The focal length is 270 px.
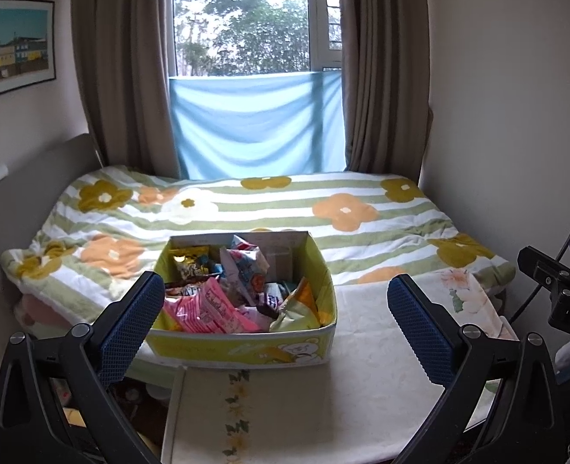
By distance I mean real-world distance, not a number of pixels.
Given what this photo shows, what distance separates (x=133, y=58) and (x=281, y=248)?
4.651 ft

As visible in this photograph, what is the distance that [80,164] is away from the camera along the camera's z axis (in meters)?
1.180

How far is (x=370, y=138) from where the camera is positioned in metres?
1.462

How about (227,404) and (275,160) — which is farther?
(275,160)

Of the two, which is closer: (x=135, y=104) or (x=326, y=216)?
(x=326, y=216)

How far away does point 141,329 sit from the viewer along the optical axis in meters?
0.091

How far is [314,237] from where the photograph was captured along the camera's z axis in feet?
3.429

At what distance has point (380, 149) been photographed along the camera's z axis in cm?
149.7

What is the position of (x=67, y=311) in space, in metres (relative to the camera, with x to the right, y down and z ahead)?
(-0.675, 0.278, 0.597)

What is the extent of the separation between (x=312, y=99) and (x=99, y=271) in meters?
1.454

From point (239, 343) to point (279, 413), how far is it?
0.476ft

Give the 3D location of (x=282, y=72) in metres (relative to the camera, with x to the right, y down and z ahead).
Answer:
(-0.009, -0.960, 1.404)

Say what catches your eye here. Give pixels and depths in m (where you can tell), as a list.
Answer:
- bed (259, 211): 1.188 m
- blue cloth (258, 124): 1.546 m
- window (241, 7)

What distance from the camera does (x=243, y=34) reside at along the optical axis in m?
1.246

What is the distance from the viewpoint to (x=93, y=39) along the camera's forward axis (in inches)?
36.40

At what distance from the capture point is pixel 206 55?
1.299 m

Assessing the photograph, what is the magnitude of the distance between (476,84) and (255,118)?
4.169ft

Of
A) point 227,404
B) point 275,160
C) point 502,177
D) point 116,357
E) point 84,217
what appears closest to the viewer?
point 116,357
